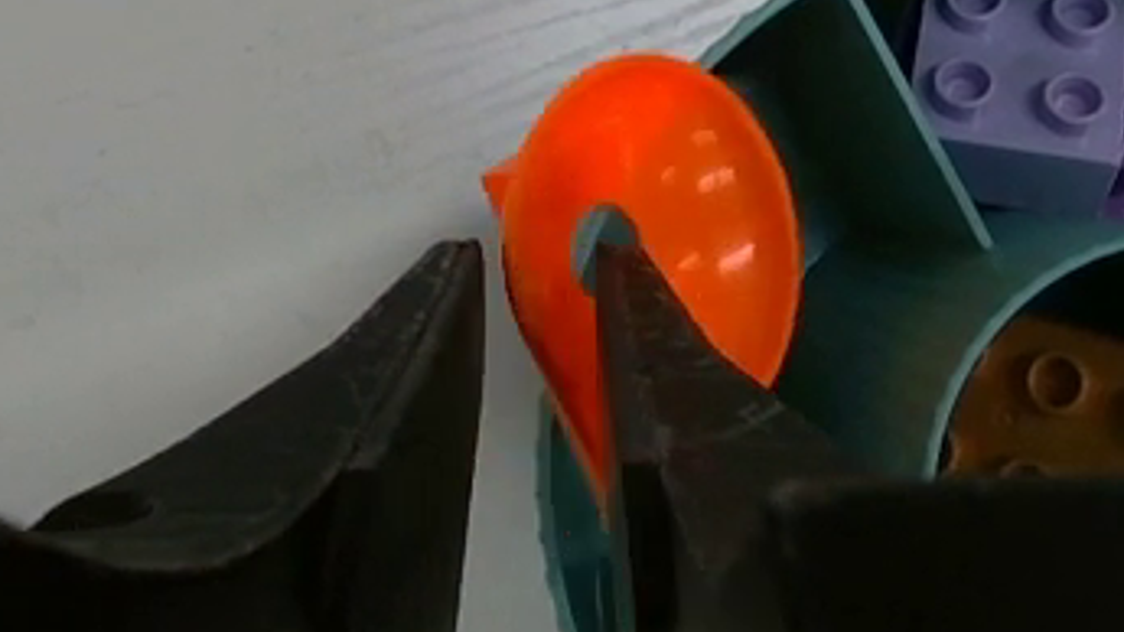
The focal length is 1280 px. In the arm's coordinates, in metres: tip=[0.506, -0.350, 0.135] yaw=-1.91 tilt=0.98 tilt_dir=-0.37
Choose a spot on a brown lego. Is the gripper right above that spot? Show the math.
Brown lego: pixel (1060, 399)
Spot straight below the gripper: (530, 269)
Offset right in the picture ≈ 0.075 m
Offset up in the picture ≈ -0.020 m
Picture right, in the arm's axes = (cos(yaw), sin(yaw)) = (cos(-1.91), sin(-1.91)) = (-0.333, -0.943)
Picture up, in the arm's axes = (-sin(yaw), cos(yaw)) = (0.943, -0.333)
Move = offset right × picture right + offset up × picture up = 0.075 × (-0.333, -0.943) + (-0.020) × (0.943, -0.333) = (-0.044, -0.064) m
Goal = tip + move = (0.506, -0.350) + (-0.044, -0.064) = (0.462, -0.414) m
Length of the move = √((-0.044)² + (-0.064)²) = 0.078 m
Lined up (within 0.02 m)? 0.078 ≥ 0.02, so no
